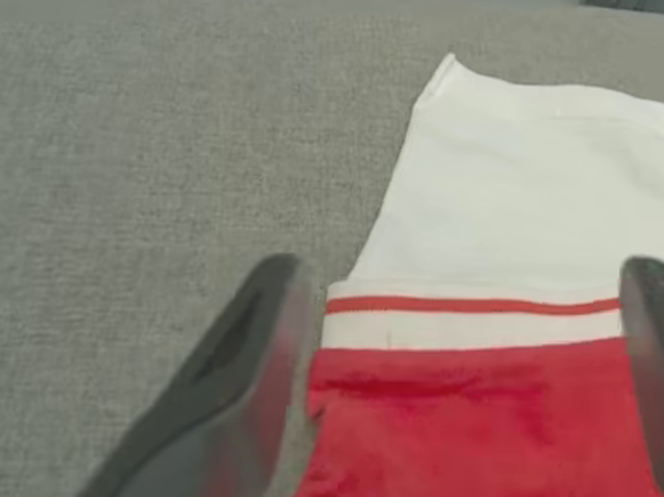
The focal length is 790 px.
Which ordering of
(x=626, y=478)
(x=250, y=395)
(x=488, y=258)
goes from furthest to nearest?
(x=488, y=258), (x=626, y=478), (x=250, y=395)

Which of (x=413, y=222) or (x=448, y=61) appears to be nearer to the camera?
(x=413, y=222)

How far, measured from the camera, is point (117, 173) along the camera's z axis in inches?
9.39

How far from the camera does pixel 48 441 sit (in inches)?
7.21

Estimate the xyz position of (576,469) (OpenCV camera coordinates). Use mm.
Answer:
(57, 52, 177)

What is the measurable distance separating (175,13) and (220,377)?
0.803ft

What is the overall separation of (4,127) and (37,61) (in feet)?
0.115

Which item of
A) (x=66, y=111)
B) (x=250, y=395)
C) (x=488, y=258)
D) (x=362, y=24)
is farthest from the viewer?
(x=362, y=24)

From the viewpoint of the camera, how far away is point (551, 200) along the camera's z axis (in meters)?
0.237

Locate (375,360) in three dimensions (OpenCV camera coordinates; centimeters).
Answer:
(1.1, 2.7, 19.1)

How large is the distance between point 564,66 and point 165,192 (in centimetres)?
16.5

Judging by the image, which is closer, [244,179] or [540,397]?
[540,397]

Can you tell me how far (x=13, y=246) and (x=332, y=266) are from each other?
8.4 cm

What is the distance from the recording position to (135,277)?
0.214 m

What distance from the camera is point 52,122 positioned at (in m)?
0.253

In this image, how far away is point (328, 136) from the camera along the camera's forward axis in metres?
0.255

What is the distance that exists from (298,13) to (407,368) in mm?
175

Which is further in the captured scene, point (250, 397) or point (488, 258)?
point (488, 258)

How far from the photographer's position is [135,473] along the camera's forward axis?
7.5 centimetres

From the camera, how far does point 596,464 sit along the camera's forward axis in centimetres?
17.7

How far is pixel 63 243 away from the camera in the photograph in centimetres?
22.0

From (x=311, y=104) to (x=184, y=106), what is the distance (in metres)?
0.041

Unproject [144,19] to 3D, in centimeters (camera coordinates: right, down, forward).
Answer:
(-6.8, -8.5, 29.8)
